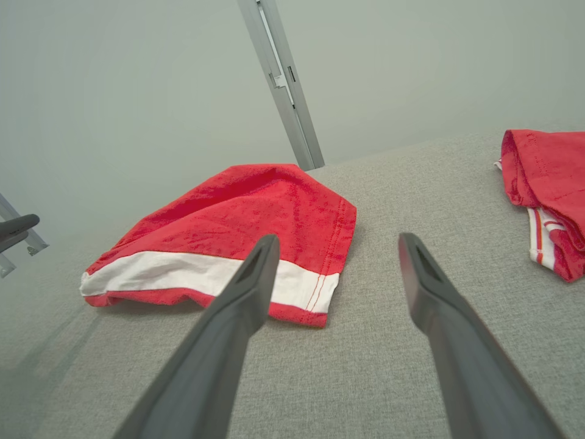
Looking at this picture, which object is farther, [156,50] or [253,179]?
[156,50]

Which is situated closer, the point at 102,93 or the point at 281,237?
the point at 281,237

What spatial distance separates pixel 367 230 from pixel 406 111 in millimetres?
541

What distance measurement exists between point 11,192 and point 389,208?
124.9 centimetres

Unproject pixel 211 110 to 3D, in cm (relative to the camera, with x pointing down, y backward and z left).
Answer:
(-27.6, -78.7, 20.3)

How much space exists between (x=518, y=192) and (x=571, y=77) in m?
0.628

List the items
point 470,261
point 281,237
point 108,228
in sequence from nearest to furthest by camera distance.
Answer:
1. point 470,261
2. point 281,237
3. point 108,228

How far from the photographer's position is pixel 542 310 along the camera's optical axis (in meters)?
0.177

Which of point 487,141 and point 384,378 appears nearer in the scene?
point 384,378

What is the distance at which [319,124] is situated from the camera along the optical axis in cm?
77.3

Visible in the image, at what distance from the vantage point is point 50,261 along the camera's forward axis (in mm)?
548

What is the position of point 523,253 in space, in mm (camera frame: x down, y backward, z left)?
(26, -213, -179)

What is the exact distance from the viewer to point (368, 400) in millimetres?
180

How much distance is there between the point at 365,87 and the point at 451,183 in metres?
0.473

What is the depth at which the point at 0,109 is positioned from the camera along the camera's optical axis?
2.879 feet

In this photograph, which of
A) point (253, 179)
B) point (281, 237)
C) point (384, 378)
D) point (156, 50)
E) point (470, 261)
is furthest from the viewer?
point (156, 50)

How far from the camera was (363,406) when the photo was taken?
17.9cm

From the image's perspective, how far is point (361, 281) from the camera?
249mm

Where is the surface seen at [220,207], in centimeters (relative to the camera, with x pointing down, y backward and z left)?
(-1.2, -30.9, 7.0)

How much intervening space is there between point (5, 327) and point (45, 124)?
2.293 feet

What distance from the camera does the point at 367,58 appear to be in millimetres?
669

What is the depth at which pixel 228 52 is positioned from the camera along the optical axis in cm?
70.5

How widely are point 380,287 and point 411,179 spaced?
0.175 meters
